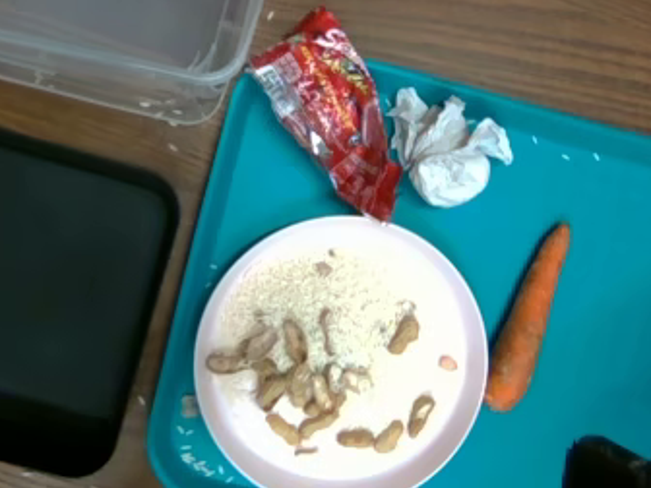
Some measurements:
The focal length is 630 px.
Need depth of the point at (x=429, y=78) from the camera. (Unit: inches)

16.2 inches

What distance is there between the point at (x=537, y=173) and the point at (x=171, y=388)? (Unit: inches)

11.1 inches

For this image, determine the depth of the point at (x=495, y=107). (Unit: inches)

16.7 inches

